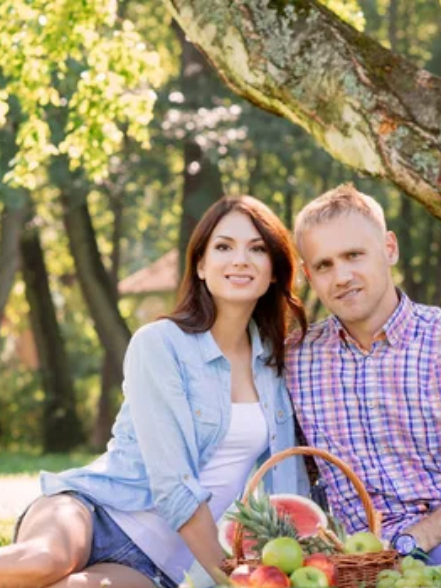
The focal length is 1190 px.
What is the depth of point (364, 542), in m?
4.043
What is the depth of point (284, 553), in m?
3.865
